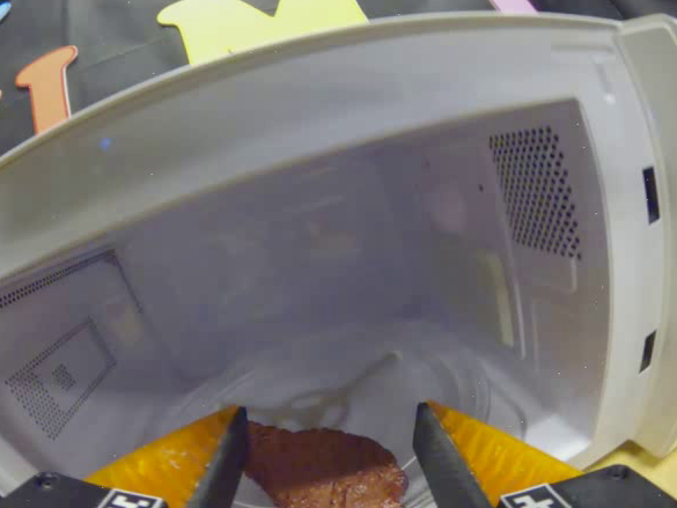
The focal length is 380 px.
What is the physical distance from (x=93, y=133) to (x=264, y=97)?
4.0cm

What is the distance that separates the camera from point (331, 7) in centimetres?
49.9

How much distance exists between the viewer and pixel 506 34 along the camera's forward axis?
0.072 metres

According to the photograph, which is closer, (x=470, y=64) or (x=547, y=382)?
(x=470, y=64)

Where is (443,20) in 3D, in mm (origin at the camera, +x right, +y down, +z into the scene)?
(27, -64, 70)

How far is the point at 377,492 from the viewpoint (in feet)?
0.479

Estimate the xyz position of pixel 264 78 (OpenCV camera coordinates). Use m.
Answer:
(-0.015, -0.043, 0.069)

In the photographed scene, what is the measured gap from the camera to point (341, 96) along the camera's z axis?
0.072 m

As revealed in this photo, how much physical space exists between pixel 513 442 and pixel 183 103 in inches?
6.01

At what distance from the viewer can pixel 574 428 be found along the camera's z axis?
149 millimetres

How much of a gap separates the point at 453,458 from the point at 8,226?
0.155 meters

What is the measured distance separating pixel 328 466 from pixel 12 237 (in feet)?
0.611

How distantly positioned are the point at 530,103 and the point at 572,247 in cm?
7.8

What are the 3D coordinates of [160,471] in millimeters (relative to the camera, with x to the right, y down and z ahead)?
(-56, 79, 88)

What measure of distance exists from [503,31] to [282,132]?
0.066 meters

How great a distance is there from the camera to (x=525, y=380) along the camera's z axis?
0.194 m

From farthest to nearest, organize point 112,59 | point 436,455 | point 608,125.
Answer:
point 112,59
point 436,455
point 608,125

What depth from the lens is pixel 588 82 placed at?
0.267ft

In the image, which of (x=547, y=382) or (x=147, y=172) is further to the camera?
(x=547, y=382)

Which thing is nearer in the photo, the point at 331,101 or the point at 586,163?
the point at 331,101

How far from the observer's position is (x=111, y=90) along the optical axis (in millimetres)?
452

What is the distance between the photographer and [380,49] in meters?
0.070

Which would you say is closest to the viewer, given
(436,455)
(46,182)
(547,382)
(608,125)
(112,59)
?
(46,182)
